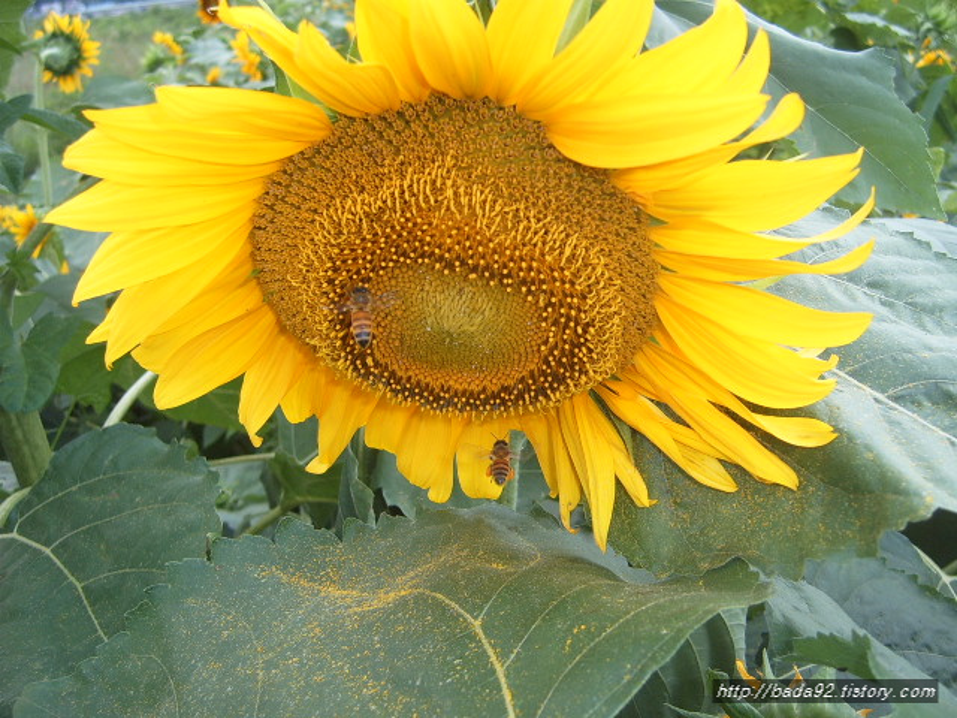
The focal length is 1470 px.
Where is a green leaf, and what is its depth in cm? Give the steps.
Position in the image: (887, 614)
Opposite edges: (821, 561), (956, 657)
Apparent size = √((956 − 821)² + (657 − 561)²) = 166 px
Physical size ≈ 4.8 cm
Distance = focal length × physical size / apparent size = 1470 × 4.8 / 166 = 42.5 cm
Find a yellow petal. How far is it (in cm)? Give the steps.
Position in the image: (651, 129)
Opposite edges: (551, 139), (760, 115)
Apparent size = √((760 − 551)² + (139 − 115)²) = 210 px
Physical size ≈ 5.2 cm
Distance = focal length × physical size / apparent size = 1470 × 5.2 / 210 = 36.4 cm
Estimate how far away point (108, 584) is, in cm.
44.1
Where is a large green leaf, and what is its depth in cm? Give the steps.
Position in the image: (862, 412)
Opposite edges: (700, 570), (954, 262)
Apparent size = √((954 − 700)² + (570 − 262)²) = 399 px
Physical size ≈ 11.0 cm
Distance = focal length × physical size / apparent size = 1470 × 11.0 / 399 = 40.5 cm
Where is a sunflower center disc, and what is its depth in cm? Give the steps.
Position in the image: (455, 259)
Opposite edges: (257, 211), (652, 307)
Apparent size = √((652 − 257)² + (307 − 211)²) = 406 px
Physical size ≈ 11.4 cm
Distance = focal length × physical size / apparent size = 1470 × 11.4 / 406 = 41.3 cm
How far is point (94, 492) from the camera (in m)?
0.471
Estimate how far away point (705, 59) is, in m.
0.360
